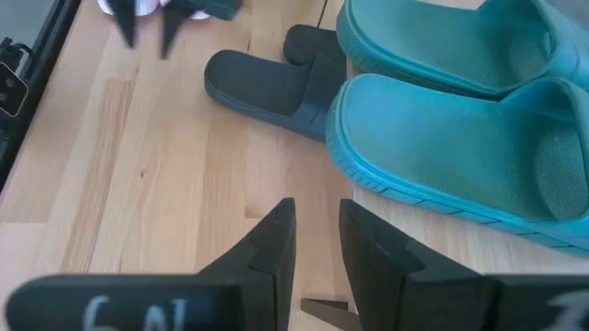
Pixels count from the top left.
Q1. Align with the black slide near (267, 87): left or right?
[a] right
[b] left
A1. b

Q2. Calculate the tool-frame translation, excluding approach, that aligns the gripper with the green slides near (461, 119).
[a] right by 0.101 metres; up by 0.015 metres
[b] left by 0.101 metres; up by 0.015 metres
A2. a

Q3. What advance is still needed to bring the fingertips level with the green slides near (461, 119)?
[a] 0.101 metres
[b] 0.836 metres
[c] 0.204 metres
[d] 0.413 metres
A3. a

